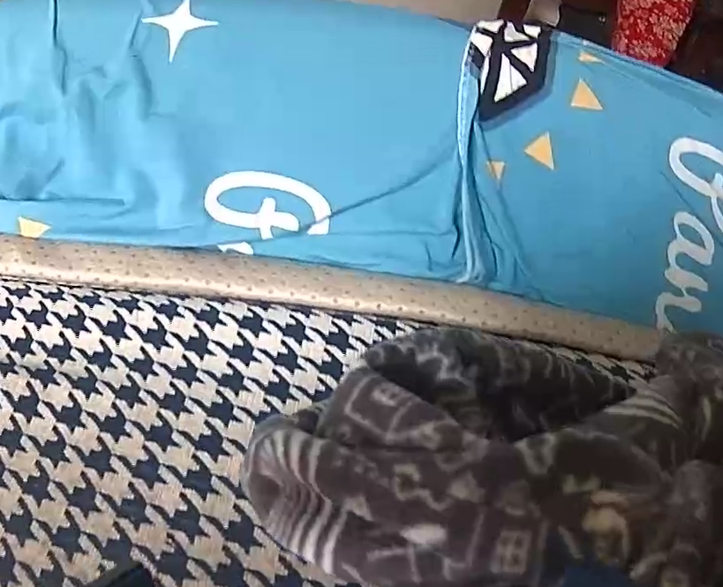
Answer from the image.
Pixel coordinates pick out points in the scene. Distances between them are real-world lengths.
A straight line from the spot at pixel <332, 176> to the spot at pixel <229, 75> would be 8.9 centimetres long.
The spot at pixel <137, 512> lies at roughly 25.6 centimetres from the camera.
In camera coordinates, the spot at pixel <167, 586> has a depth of 23.1 centimetres.
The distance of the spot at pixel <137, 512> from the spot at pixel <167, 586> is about 3.8 centimetres.
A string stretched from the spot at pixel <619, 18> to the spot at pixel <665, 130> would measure 83.9 centimetres.
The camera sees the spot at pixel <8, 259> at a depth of 37.2 centimetres.
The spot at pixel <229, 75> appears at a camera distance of 37.8 centimetres.
